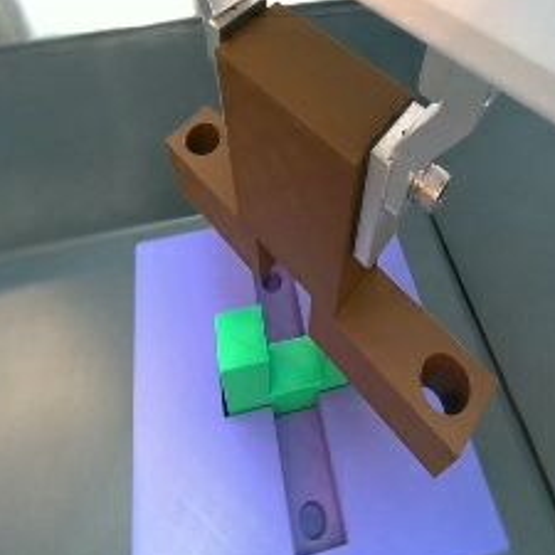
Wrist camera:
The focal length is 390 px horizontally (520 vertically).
<question>open gripper how much for the green block at (242,344)? Measure in cm. Just the number.</question>
<answer>2.9</answer>
